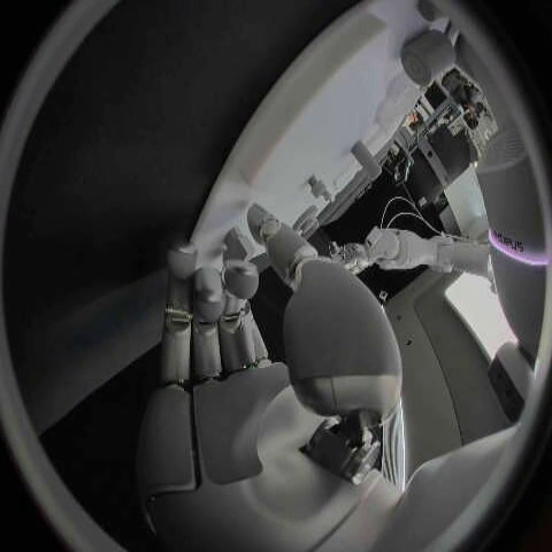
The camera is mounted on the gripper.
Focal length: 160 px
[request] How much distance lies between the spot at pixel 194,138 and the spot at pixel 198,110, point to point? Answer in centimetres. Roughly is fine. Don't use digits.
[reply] One centimetre.
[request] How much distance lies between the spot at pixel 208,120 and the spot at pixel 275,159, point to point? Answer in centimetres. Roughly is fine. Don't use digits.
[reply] Four centimetres.
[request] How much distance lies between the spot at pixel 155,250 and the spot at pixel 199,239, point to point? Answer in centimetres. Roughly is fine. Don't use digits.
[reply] Three centimetres.
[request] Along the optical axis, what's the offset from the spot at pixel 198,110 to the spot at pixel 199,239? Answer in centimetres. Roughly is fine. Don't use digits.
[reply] Six centimetres.
